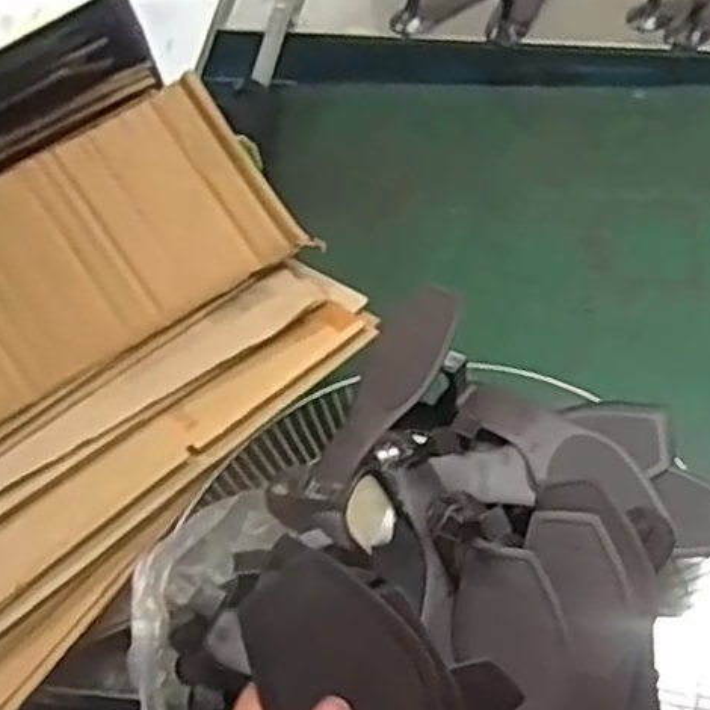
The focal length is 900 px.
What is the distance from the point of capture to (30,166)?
0.782m

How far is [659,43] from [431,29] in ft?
0.882

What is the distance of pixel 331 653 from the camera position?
0.398m

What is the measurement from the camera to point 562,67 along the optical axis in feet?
3.618

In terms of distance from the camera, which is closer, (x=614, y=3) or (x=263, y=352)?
(x=263, y=352)

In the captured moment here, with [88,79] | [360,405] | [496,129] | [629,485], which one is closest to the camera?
[629,485]

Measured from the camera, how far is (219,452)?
714 mm

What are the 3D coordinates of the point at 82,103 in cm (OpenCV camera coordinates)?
(-23.3, -21.5, 82.7)

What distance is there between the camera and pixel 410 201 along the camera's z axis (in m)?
0.999

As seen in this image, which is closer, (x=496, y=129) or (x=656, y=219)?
(x=656, y=219)

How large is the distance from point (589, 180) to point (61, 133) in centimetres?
55.0

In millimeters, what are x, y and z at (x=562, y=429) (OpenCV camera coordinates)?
(159, 57, 678)

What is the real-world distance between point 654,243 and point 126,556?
0.616 meters

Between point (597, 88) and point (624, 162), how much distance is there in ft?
0.415

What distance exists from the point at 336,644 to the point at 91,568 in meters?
0.329

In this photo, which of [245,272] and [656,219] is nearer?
[245,272]

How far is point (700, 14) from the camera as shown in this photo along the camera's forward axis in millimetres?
1040

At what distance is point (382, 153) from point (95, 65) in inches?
13.28

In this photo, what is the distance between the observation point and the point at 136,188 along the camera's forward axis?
0.789 meters

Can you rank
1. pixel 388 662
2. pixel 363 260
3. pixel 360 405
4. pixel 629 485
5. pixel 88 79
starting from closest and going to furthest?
pixel 388 662
pixel 629 485
pixel 360 405
pixel 88 79
pixel 363 260

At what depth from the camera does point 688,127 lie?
1040mm

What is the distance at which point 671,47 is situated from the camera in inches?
42.15

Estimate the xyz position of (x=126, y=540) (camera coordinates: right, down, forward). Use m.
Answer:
(-0.170, 0.139, 0.680)
